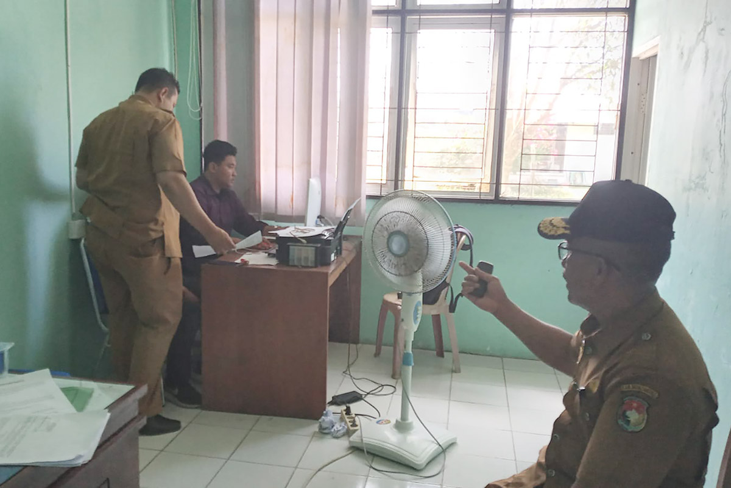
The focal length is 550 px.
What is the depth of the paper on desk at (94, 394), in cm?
104.2
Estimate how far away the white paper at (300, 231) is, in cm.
266.1
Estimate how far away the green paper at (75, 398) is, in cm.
102.6
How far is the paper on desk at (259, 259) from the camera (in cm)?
264.3
